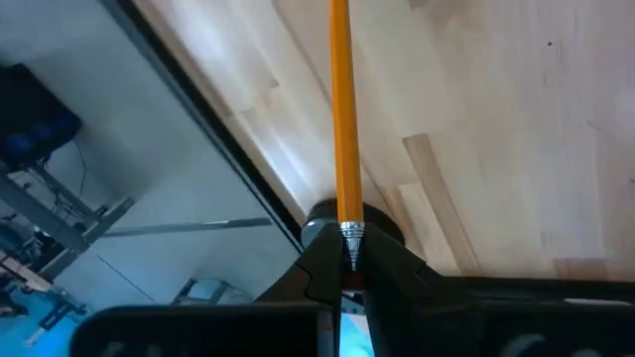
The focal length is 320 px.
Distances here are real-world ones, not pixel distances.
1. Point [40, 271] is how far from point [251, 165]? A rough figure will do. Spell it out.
two thousand six hundred sixty millimetres
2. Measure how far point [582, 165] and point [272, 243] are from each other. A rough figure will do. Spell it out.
two thousand one hundred sixty-two millimetres
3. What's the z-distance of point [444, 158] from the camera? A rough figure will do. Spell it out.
two hundred eighty-four millimetres
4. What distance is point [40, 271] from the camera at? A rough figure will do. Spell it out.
two thousand one hundred ninety-five millimetres
